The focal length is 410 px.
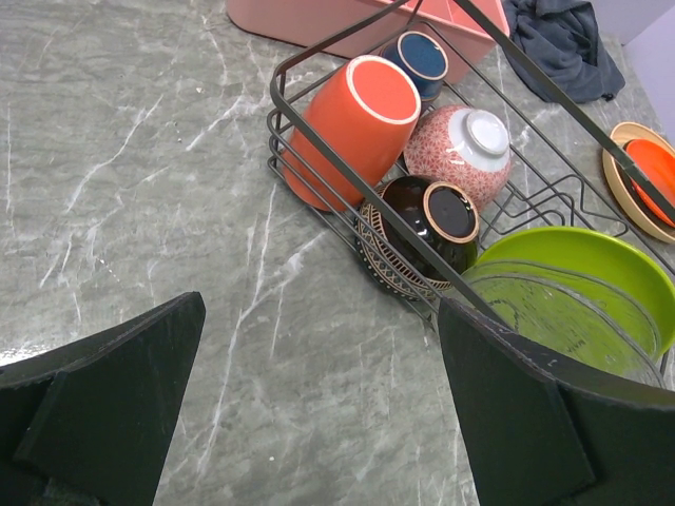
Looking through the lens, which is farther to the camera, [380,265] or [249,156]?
[249,156]

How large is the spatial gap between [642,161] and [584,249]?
426mm

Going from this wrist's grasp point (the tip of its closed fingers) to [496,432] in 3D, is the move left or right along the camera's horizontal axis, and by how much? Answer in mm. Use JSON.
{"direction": "right", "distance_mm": 44}

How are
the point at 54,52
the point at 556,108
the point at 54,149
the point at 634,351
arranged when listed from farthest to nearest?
the point at 556,108 > the point at 54,52 > the point at 54,149 > the point at 634,351

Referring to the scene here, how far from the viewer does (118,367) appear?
9.2 centimetres

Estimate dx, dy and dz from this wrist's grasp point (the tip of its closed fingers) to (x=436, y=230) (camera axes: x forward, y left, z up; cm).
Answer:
(15.8, -8.0, 3.7)

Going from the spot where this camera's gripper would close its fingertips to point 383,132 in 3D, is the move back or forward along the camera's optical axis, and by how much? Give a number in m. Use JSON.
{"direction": "forward", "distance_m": 0.122}

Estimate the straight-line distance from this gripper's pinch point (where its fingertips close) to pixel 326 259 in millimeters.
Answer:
212

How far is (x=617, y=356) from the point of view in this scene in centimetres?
29.1

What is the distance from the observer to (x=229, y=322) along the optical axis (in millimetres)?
310

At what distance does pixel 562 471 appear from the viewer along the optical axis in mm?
70

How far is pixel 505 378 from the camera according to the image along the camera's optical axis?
9.2cm

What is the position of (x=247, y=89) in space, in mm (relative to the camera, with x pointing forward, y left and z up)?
(394, 85, 160)

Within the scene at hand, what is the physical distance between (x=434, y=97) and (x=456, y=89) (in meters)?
0.184

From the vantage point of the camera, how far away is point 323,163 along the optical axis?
30.9cm

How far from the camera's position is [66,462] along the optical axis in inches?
2.95

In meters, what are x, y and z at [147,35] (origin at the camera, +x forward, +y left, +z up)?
(0.372, 0.172, 0.201)

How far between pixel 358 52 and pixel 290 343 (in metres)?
0.321

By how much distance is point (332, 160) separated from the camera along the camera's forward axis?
10.23 inches

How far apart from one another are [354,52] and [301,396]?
0.359 meters

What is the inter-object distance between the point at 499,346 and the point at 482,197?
0.324 meters

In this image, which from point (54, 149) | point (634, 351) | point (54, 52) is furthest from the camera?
point (54, 52)

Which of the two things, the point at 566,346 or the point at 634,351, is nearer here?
the point at 634,351

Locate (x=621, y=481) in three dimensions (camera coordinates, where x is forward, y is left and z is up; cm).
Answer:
(5.9, -4.1, -3.3)

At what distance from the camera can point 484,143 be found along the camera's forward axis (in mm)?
374

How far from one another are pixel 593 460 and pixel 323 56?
46.3cm

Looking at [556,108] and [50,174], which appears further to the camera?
[556,108]
